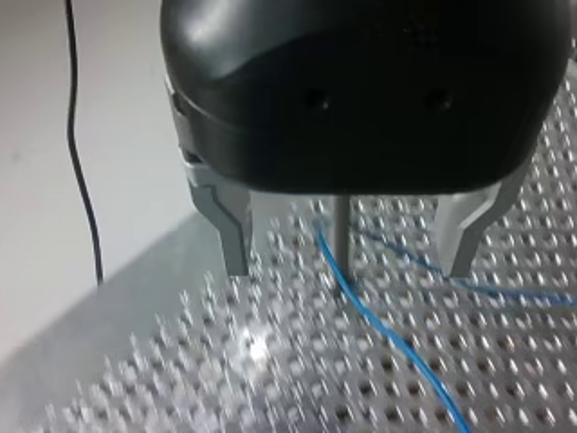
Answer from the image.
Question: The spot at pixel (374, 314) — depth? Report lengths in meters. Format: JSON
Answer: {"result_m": 0.345}

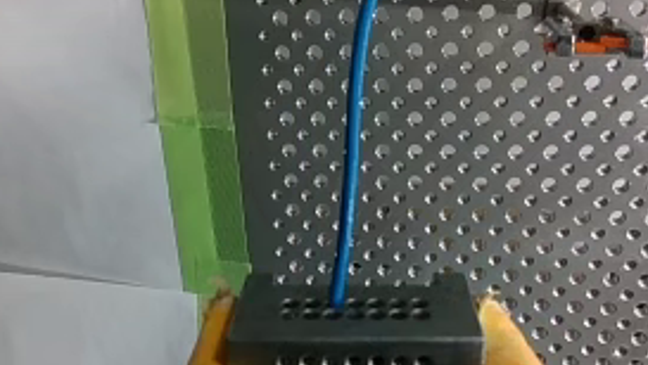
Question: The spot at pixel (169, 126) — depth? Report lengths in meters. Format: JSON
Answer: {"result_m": 0.465}

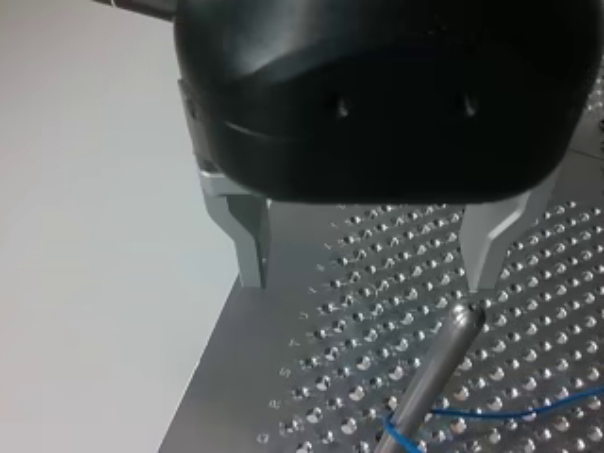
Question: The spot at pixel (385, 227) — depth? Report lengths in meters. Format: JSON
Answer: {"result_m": 0.415}

